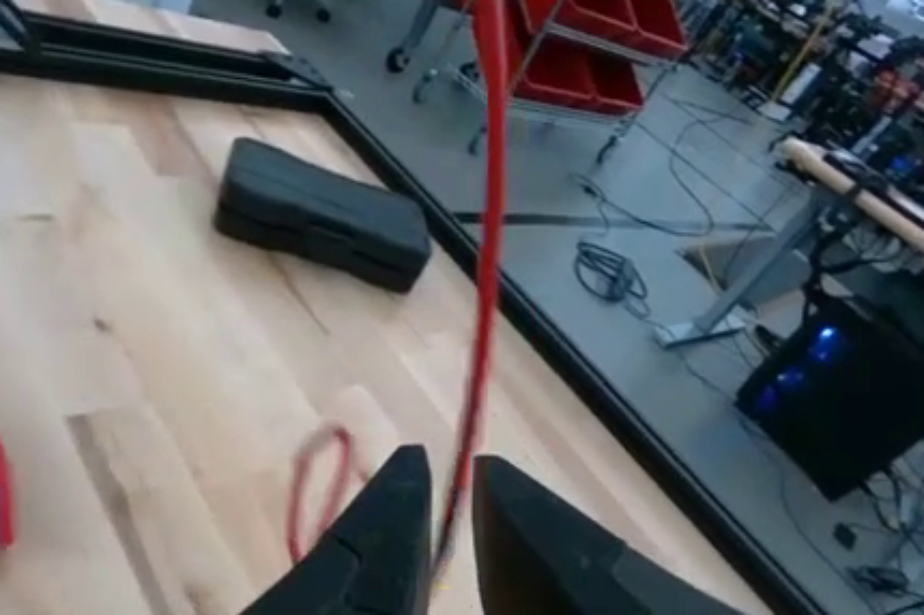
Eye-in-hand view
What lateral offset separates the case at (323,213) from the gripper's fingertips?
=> It comes to 5.8 cm left.
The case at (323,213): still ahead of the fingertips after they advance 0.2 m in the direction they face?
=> yes
